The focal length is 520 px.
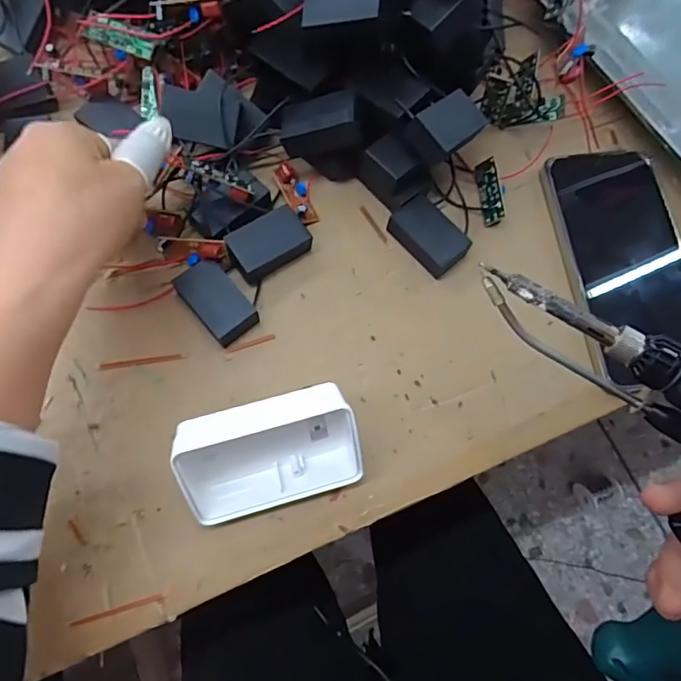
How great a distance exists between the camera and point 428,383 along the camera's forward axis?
0.315 meters

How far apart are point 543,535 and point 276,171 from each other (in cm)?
97.0

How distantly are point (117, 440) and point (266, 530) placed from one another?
9.9 cm

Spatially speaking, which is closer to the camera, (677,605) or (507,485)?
(677,605)

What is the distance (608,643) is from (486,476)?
849mm

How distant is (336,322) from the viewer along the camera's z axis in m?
0.323

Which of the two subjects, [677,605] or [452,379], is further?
[452,379]

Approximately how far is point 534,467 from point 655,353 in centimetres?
97.2

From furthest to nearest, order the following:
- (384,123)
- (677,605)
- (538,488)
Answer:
(538,488), (384,123), (677,605)

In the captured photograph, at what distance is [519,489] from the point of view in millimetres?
1059

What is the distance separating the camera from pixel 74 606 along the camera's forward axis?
267 millimetres

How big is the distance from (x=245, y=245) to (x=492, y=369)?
0.169 metres

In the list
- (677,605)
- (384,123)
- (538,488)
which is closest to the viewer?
(677,605)

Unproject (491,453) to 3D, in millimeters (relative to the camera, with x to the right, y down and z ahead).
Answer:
(88, 66, 303)

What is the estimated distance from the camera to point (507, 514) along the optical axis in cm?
106.6

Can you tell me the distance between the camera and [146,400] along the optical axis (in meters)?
0.301

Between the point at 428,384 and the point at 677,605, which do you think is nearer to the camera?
the point at 677,605

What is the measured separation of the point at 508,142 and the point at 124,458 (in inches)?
13.03

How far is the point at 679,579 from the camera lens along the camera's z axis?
0.220 meters

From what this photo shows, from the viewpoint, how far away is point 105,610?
0.875ft

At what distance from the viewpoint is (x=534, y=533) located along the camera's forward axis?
1.039 m

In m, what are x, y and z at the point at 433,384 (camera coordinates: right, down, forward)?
(0.056, 0.027, 0.314)

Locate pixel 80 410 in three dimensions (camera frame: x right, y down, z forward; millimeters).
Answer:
(-150, 41, 299)
